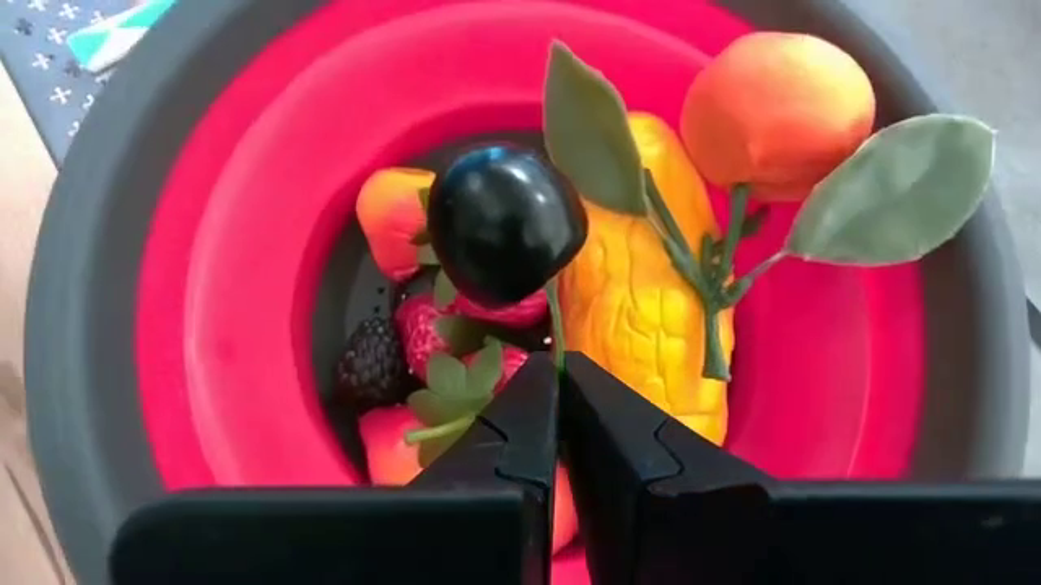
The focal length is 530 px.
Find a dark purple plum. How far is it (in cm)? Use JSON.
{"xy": [505, 220], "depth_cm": 8.6}
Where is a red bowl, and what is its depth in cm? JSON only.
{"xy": [244, 212], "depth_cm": 13.6}
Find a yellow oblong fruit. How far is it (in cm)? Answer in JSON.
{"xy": [643, 309], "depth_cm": 12.9}
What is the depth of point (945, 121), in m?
0.112
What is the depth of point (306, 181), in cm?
15.0
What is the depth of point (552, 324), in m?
0.131
